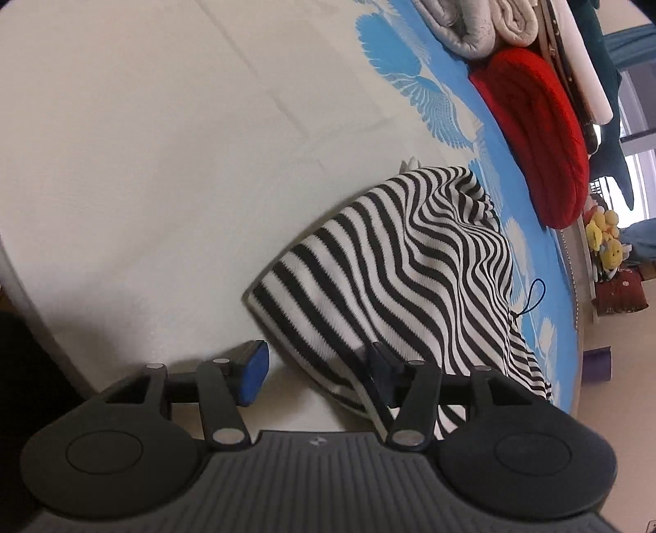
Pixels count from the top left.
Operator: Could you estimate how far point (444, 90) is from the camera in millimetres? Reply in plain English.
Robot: About 457 mm from the camera.
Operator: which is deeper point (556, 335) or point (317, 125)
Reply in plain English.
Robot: Point (556, 335).
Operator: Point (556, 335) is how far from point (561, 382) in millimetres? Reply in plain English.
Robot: Close to 248 mm.
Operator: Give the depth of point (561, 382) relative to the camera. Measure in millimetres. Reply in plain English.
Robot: About 811 mm from the camera.
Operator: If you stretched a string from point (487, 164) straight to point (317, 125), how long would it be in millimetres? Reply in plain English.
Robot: Approximately 440 mm.
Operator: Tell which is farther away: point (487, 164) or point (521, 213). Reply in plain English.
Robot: Point (521, 213), I'd say.
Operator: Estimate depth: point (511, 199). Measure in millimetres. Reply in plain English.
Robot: Close to 599 mm.
